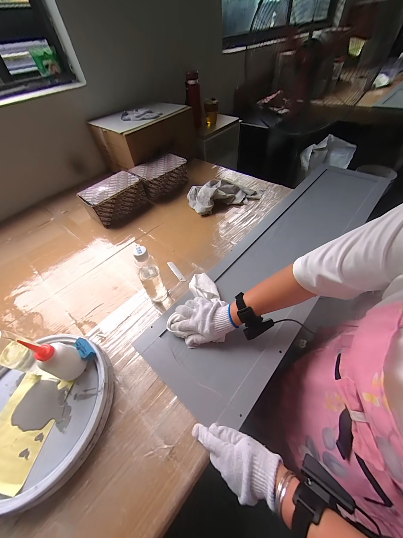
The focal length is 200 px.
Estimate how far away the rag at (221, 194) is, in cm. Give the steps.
Edge pixels: (192, 209), (261, 190)
Actual span ~ 31.0 cm
Apparent span = sqrt((261 - 192)**2 + (209 - 190)**2) = 72 px
Depth = focal length * actual span / apparent span = 200 * 31.0 / 72 = 86.1 cm
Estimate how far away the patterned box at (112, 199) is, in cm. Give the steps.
Edge pixels: (88, 211), (143, 183)
Actual span ~ 27.1 cm
Apparent span = sqrt((143 - 88)**2 + (211 - 183)**2) = 62 px
Depth = focal length * actual span / apparent span = 200 * 27.1 / 62 = 87.4 cm
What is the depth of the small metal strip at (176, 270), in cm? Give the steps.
Edge pixels: (168, 261), (184, 281)
Actual span ~ 8.2 cm
Apparent span = sqrt((184 - 168)**2 + (281 - 261)**2) = 26 px
Depth = focal length * actual span / apparent span = 200 * 8.2 / 26 = 63.1 cm
